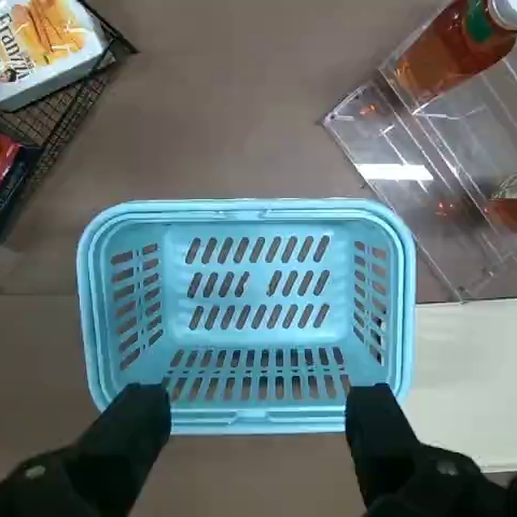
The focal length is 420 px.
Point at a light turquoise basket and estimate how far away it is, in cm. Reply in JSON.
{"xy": [250, 420], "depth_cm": 42.6}
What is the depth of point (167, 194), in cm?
55.9
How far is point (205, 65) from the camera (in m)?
0.534
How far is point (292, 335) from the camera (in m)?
0.586
